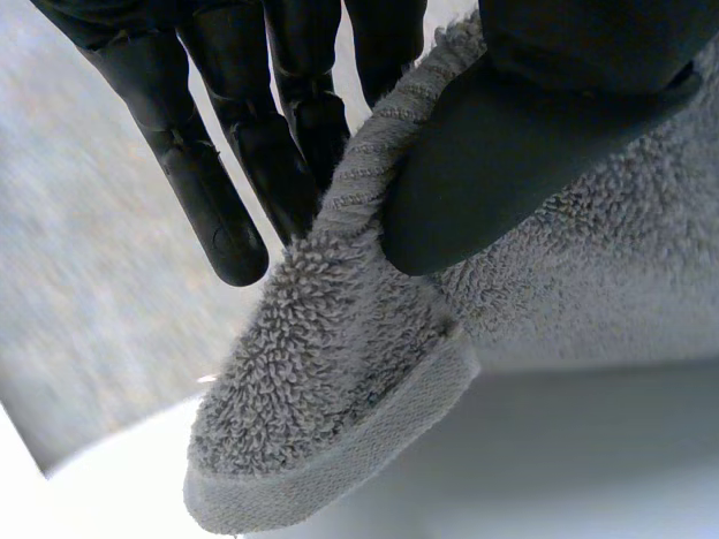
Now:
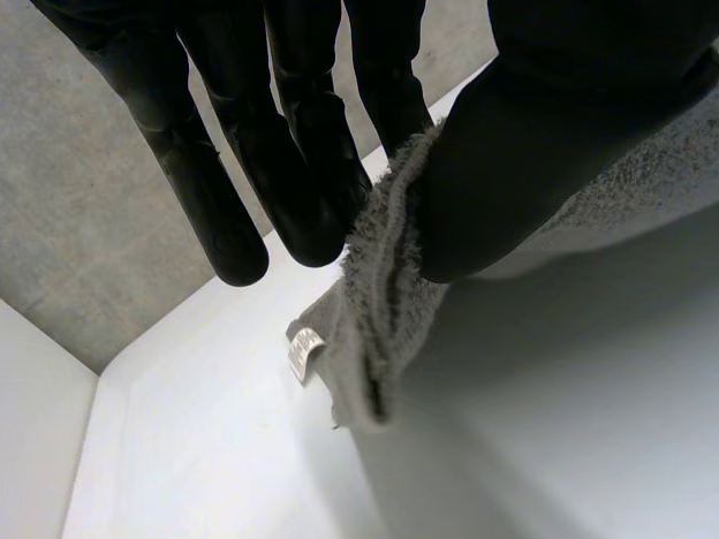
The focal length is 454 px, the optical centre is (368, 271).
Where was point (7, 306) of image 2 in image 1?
out of view
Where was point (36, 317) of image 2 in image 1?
[4, 380]
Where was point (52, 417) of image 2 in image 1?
out of view
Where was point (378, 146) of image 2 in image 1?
hidden
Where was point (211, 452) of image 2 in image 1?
out of view
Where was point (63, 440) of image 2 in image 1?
out of view
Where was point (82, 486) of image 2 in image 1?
out of view
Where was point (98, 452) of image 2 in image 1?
out of view
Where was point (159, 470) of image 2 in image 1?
out of view
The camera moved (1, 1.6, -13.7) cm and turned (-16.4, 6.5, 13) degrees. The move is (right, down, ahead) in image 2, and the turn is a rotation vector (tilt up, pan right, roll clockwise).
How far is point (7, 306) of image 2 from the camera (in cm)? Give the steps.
Match in image 1: out of view, so can't triangulate
Depth ≈ 63.9 cm
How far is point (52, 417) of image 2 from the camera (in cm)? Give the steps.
Match in image 1: out of view, so can't triangulate
Depth ≈ 55.6 cm
